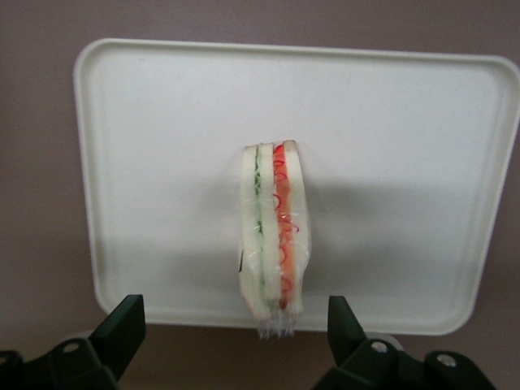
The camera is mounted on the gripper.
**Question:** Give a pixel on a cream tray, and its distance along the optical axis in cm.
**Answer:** <162, 122>, 28.3 centimetres

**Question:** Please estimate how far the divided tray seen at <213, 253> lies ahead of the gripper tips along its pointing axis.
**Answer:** I can't find the divided tray in this picture.

